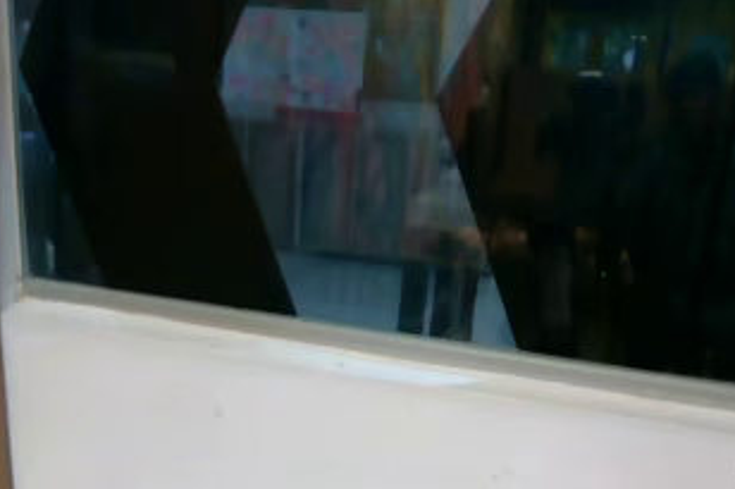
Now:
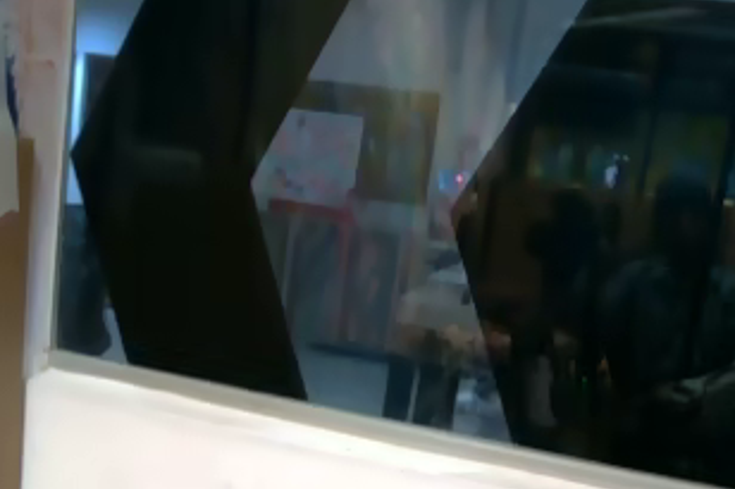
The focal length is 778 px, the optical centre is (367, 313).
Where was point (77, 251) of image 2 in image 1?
[40, 171]
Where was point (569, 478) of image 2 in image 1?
[577, 383]
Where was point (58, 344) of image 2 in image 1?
[31, 272]
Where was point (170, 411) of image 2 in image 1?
[151, 336]
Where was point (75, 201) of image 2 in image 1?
[30, 117]
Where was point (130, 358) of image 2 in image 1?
[108, 283]
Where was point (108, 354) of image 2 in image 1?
[85, 279]
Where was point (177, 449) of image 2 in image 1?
[163, 375]
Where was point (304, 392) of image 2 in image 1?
[293, 308]
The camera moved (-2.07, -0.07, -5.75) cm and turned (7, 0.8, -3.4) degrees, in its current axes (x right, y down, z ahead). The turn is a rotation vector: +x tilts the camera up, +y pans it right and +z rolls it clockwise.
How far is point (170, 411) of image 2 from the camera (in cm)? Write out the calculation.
Same point in image 1: (151, 336)
Lens distortion: small
With the camera's turn undone = (151, 336) rotated by (-7, -0.8, 3.4) degrees = (133, 419)
Parallax in x = 133 - 170 = -37 px
Pixels from centre = 133 - 367 = -234 px
Depth = (focal length * move right - pixels from centre * move ahead) / parallax = (778 * (-2.07) - (-234) * (-5.75)) / (-37) = (-1610.46 - 1345.5) / (-37) = -2955.96 / (-37) = 79.9 cm
